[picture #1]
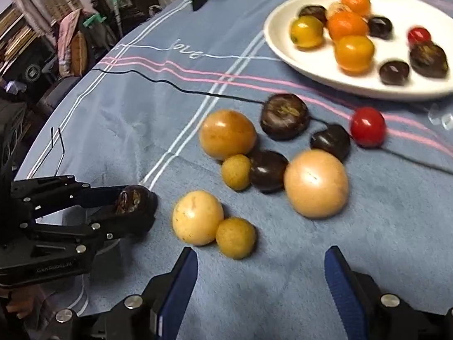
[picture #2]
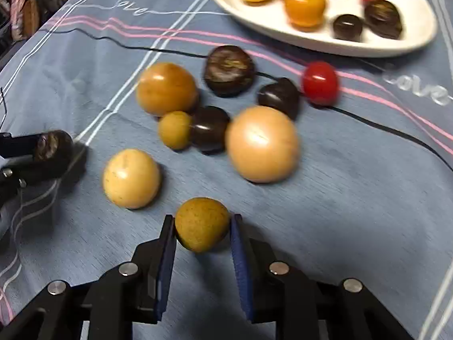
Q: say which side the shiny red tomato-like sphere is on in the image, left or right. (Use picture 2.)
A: right
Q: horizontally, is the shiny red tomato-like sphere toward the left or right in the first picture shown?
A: right
